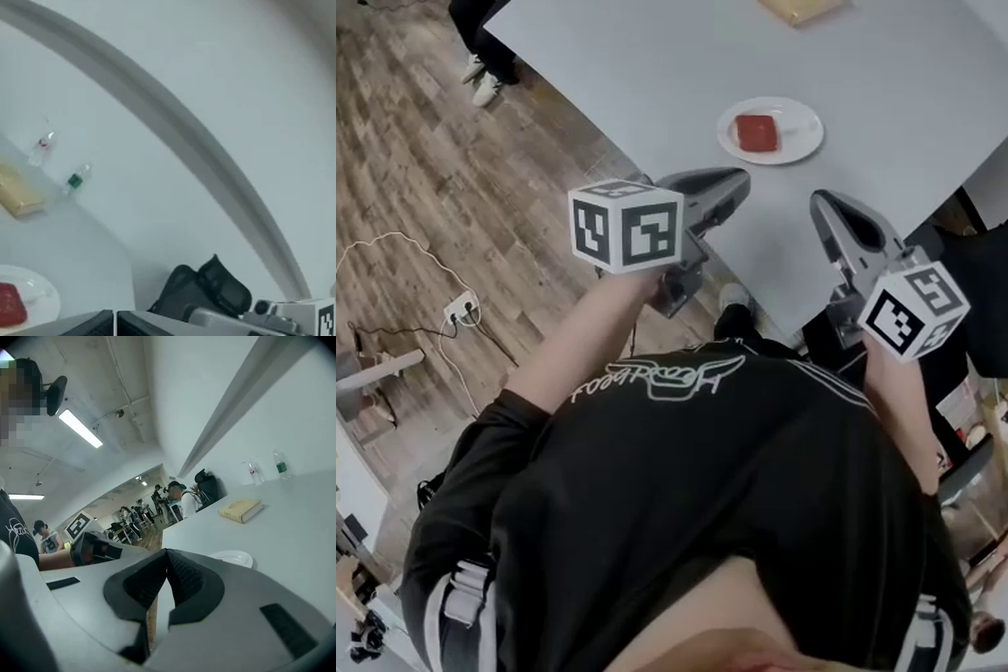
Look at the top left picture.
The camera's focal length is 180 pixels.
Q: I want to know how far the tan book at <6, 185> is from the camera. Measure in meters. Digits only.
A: 0.333
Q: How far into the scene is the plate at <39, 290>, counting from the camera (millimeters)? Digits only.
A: 198
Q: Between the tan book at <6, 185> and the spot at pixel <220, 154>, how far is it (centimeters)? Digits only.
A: 95.5
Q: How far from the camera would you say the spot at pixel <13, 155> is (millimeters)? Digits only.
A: 675
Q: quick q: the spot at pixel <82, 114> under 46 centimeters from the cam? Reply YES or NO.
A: NO
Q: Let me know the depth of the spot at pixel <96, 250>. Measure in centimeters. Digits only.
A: 55.4
